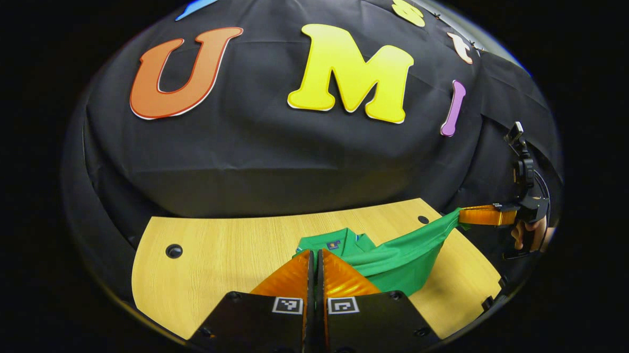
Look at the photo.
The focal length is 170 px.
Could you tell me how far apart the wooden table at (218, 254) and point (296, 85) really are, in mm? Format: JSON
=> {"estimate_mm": 472}
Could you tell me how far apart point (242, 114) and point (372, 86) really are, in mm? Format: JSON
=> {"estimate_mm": 312}
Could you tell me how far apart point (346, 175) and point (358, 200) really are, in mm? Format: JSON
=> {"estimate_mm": 141}
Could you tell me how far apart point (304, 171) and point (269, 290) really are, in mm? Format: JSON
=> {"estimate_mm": 360}
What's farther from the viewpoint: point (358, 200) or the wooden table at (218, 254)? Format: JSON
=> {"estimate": "point (358, 200)"}
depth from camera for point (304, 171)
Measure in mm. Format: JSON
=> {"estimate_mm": 423}
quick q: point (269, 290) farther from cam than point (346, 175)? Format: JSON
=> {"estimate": false}
